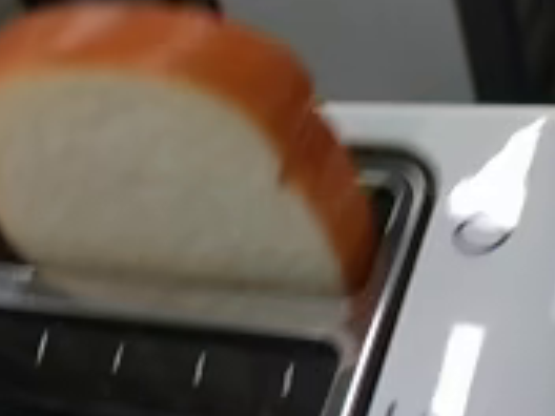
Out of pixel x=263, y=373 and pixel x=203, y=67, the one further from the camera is pixel x=263, y=373.
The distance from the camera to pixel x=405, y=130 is 26.2 centimeters.
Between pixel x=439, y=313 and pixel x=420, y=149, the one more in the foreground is pixel x=439, y=313.
